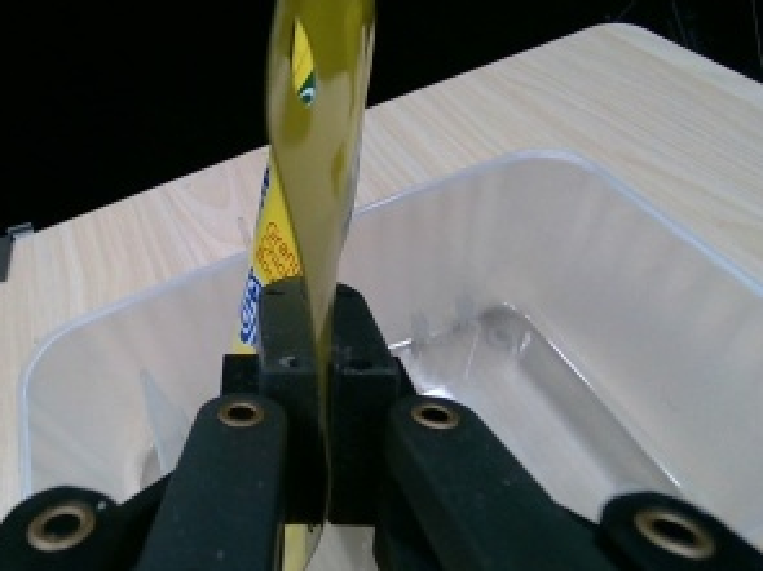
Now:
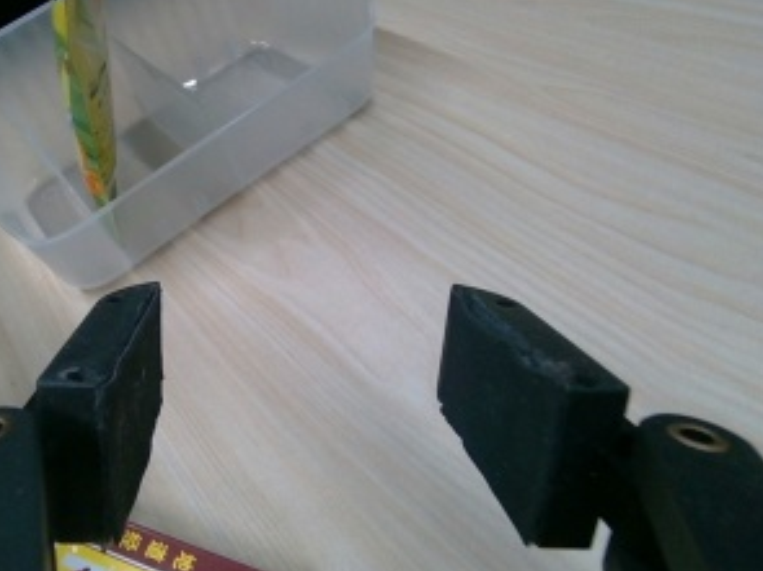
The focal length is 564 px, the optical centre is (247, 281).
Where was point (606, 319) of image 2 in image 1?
out of view
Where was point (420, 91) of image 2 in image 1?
out of view
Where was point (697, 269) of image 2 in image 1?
out of view
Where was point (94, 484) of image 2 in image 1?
on the gripper
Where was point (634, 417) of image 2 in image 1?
out of view
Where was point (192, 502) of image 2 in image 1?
out of view
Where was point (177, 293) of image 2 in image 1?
out of view
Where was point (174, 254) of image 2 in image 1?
out of view
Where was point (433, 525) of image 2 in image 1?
out of view
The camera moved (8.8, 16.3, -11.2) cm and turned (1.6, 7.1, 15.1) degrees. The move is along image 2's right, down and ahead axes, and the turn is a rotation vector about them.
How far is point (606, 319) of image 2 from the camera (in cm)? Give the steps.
Match in image 1: out of view, so can't triangulate
Depth ≈ 22.0 cm
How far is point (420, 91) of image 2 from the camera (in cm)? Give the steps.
Match in image 1: out of view, so can't triangulate
Depth ≈ 33.7 cm
